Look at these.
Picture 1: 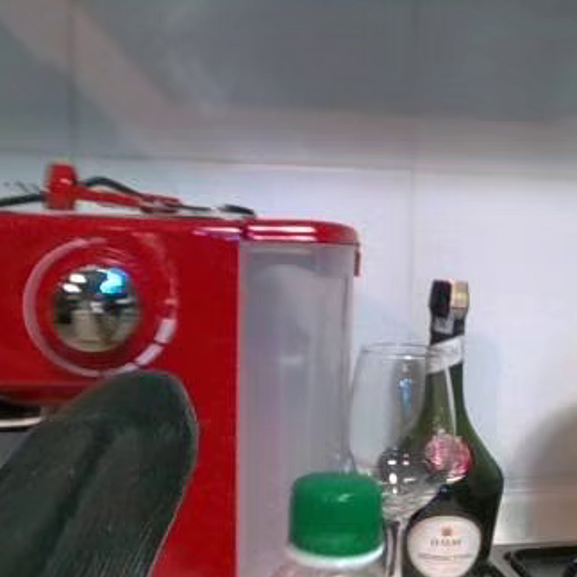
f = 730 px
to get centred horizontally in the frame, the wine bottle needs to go left.
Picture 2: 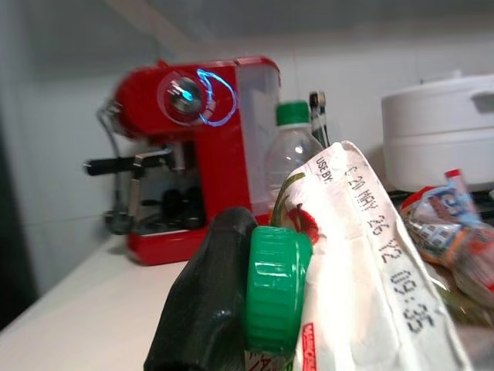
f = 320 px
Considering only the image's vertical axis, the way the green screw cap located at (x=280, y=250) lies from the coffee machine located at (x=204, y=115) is down.
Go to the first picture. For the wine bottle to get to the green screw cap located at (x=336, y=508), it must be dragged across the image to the left.
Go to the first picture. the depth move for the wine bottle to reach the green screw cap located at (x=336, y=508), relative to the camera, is closer
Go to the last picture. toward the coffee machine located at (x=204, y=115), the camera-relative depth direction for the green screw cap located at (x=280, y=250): farther
